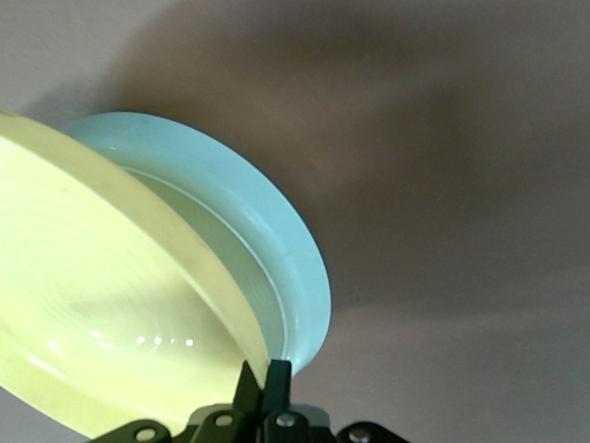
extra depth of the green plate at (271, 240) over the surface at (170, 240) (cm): 7.1
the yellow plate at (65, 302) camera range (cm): 17.7
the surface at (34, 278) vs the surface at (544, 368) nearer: surface at (34, 278)
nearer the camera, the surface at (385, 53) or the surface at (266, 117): surface at (385, 53)
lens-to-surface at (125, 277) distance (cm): 15.5
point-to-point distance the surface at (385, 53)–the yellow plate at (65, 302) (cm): 15.4
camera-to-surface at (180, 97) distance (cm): 19.2
